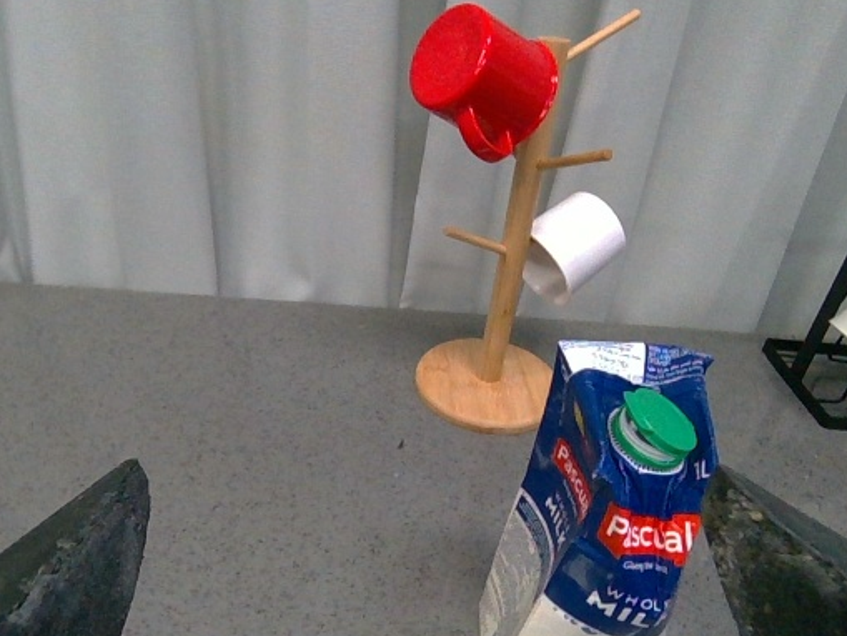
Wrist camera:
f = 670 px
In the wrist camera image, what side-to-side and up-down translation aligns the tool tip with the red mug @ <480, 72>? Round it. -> Move the gripper 6 centimetres to the right and 2 centimetres up.
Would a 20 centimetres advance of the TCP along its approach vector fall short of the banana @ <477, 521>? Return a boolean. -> I don't see the banana anywhere in the frame.
